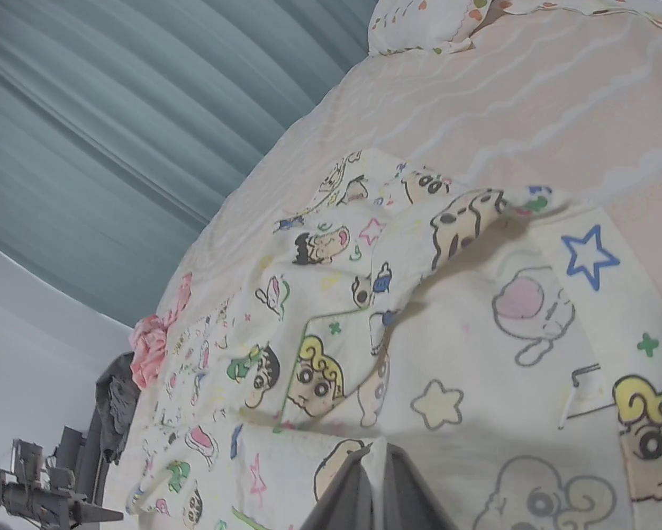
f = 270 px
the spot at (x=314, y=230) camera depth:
0.27m
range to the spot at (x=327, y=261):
0.24m
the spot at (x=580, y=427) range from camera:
0.06m
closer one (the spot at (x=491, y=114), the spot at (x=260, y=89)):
the spot at (x=491, y=114)
